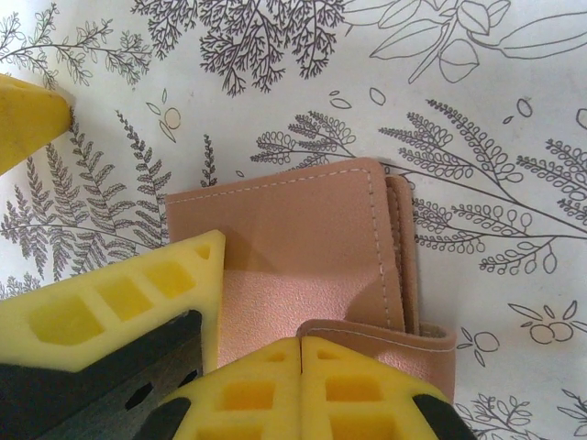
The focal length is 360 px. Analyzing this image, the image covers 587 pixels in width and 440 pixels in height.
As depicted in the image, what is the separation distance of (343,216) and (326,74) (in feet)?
0.13

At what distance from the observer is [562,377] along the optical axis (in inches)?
3.44

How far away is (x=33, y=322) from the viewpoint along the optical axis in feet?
0.20

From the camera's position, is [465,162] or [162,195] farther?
[162,195]

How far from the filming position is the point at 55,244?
0.17 m

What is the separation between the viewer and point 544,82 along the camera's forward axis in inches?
3.14

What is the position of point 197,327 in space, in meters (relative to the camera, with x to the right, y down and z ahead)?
(-0.020, 0.022, 0.074)

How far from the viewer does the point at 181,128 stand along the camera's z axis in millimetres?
125

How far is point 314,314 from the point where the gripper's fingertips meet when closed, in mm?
14

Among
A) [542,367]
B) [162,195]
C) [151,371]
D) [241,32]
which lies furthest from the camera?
[162,195]

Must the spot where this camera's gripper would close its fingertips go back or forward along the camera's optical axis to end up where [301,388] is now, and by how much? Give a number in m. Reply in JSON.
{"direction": "back", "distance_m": 0.027}

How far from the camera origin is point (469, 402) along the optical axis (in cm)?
9.8

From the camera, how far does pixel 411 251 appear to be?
9.6 centimetres

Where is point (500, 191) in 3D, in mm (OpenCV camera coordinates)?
(50, -7, 87)

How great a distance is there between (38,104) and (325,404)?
15.0 centimetres

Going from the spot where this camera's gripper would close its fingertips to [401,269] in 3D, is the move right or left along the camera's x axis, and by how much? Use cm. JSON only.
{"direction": "right", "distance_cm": 2.7}

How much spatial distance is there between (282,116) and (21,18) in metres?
0.13

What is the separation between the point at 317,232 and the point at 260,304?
0.03 m

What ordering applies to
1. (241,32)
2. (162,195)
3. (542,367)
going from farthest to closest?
(162,195)
(241,32)
(542,367)

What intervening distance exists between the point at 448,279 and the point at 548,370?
0.03 meters

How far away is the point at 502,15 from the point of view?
0.08 m

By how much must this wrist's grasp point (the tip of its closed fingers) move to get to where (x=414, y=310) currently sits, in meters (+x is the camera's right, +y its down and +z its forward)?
(0.031, -0.011, 0.003)

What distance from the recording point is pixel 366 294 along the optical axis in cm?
9.7

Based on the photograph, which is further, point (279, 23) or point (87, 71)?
point (87, 71)

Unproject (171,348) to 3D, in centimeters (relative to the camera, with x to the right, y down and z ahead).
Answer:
(-2.4, 2.4, 6.7)
